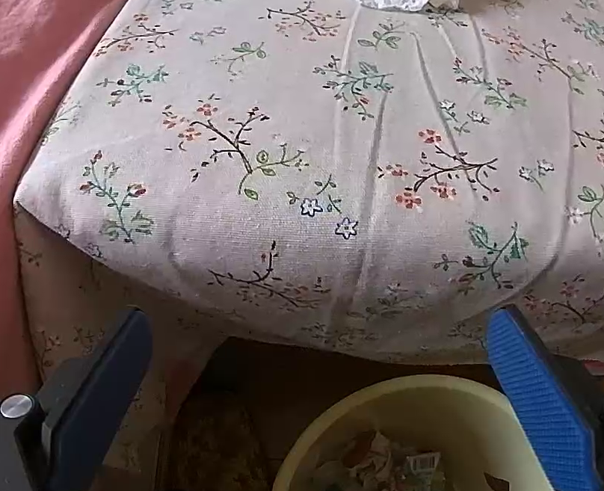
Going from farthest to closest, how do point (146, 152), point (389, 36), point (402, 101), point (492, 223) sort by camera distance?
point (389, 36) > point (402, 101) > point (146, 152) > point (492, 223)

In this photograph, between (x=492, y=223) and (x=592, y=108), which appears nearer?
(x=492, y=223)

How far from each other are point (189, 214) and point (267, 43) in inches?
5.12

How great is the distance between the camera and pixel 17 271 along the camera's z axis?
210 mm

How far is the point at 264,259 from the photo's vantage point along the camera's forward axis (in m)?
0.203

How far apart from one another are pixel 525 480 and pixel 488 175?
0.285 m

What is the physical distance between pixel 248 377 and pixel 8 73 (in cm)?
41.5

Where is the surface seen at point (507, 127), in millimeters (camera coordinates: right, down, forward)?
(110, -61, 224)

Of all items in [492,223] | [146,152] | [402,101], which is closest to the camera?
[492,223]

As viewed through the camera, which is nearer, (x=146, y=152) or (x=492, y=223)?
(x=492, y=223)

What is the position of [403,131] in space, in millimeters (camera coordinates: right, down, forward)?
(51, -57, 224)

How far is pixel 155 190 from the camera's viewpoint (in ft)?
0.671

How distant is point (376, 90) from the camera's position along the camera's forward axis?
24.0 cm

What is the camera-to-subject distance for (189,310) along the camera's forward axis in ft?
0.856

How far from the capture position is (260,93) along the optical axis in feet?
0.786

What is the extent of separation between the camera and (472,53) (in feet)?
0.852

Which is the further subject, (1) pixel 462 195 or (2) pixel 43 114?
(2) pixel 43 114

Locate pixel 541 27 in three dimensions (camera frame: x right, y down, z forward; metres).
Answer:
(0.179, -0.158, 0.281)

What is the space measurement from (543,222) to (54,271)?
0.246 m

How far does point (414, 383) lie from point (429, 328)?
0.103 meters

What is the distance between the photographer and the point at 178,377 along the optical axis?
38.8 cm

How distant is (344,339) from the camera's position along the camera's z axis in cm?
26.3

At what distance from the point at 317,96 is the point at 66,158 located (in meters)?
0.138
